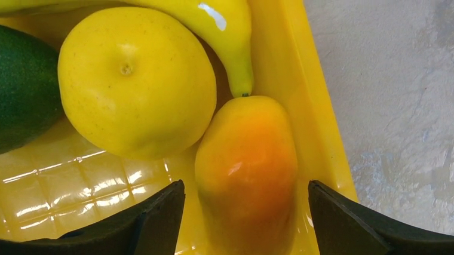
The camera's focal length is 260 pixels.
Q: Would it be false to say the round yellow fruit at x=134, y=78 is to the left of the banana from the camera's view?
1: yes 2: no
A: 2: no
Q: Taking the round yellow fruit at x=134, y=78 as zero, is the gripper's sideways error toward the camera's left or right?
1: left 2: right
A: 2: right
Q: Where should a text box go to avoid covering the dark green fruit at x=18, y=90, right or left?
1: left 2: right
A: 2: right
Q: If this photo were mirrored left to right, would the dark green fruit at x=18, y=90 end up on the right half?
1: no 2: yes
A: 2: yes
